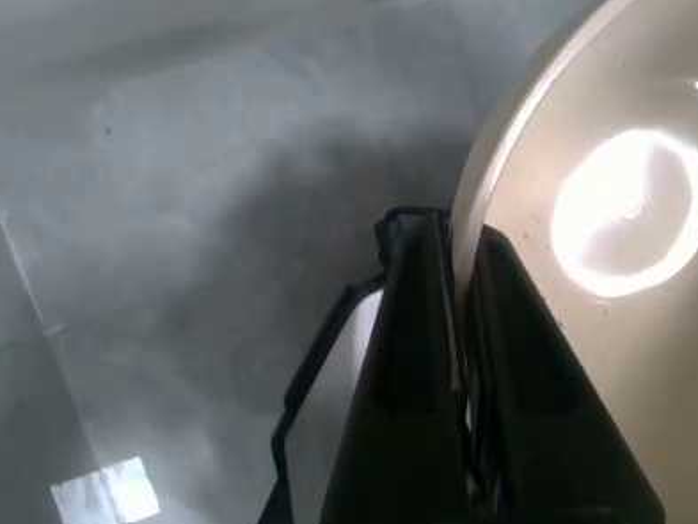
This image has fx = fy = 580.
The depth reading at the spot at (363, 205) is 68.6 centimeters.
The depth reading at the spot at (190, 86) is 64.9 centimeters.
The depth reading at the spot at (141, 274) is 68.5 centimeters.
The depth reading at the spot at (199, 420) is 73.1 centimeters.
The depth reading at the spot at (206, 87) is 65.0 centimeters.
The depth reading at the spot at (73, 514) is 66.2 centimeters.
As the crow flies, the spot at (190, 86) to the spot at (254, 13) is 22.7 centimeters.
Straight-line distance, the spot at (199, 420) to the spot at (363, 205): 33.1 centimeters.
